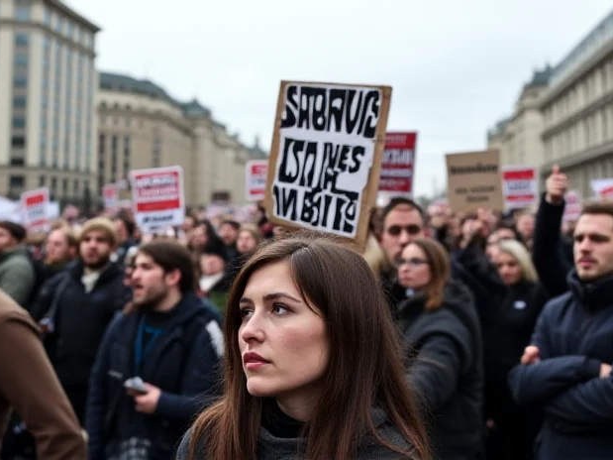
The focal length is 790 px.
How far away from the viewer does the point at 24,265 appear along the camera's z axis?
23.9 feet

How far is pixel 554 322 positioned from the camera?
4227 mm

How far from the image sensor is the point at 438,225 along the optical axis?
918 centimetres

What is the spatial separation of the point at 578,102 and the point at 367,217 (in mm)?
75196

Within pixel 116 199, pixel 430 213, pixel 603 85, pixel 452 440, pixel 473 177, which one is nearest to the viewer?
pixel 452 440

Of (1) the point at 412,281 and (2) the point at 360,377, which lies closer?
(2) the point at 360,377

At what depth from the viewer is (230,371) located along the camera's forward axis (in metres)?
2.25

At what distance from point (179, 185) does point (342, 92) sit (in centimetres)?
548

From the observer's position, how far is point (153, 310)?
4689mm

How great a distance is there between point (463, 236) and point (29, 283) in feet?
16.0

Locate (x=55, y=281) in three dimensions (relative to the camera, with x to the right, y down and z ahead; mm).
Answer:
(-2215, 451, 6974)

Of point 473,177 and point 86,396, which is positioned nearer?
point 86,396

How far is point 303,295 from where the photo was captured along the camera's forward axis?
2004mm

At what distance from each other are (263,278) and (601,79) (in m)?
70.7

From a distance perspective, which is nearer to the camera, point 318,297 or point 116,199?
point 318,297

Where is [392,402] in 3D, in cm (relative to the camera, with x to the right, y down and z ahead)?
(23, 45, 207)

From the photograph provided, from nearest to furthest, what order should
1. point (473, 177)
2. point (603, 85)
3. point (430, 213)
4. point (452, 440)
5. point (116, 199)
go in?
point (452, 440) → point (473, 177) → point (430, 213) → point (116, 199) → point (603, 85)

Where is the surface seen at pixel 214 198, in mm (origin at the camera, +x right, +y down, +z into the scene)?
(-8852, -2998, 75847)

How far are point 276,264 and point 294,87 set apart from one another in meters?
2.35

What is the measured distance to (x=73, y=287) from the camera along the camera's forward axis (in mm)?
6424

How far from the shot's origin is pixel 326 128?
4.21 meters

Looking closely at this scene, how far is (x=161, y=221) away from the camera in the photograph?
9.47 meters

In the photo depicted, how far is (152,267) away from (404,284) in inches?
59.3
